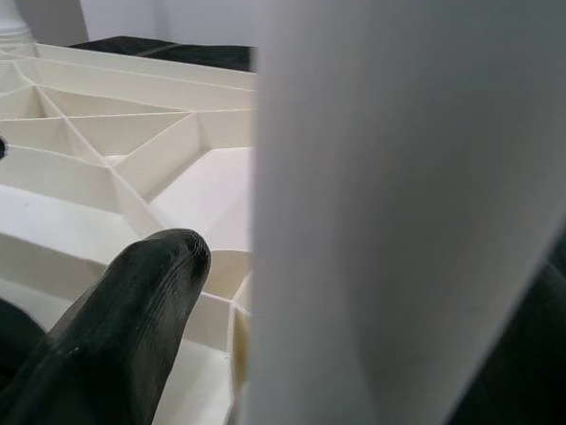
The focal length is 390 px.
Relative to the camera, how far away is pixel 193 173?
0.919ft

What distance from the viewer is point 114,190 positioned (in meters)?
0.242

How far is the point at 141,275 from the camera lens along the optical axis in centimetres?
6.7

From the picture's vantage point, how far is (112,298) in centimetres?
6.2

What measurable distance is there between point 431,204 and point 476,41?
0.88 inches

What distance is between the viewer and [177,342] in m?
0.077

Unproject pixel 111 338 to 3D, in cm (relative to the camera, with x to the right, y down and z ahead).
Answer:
(-2.5, 1.8, 5.7)

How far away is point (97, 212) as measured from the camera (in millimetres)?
240

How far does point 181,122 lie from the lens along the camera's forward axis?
12.12 inches

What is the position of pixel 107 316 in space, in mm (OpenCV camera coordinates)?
(-27, 16, 59)

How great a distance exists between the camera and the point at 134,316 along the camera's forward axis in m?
0.061

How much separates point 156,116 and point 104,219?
0.107m

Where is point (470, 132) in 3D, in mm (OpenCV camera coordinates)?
(26, -11, 53)

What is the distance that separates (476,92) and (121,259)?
6.7 centimetres

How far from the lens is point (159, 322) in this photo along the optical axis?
0.066 metres

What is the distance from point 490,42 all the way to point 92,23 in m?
0.943

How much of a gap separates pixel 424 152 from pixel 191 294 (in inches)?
2.22

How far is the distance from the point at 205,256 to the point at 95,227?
15.8 cm
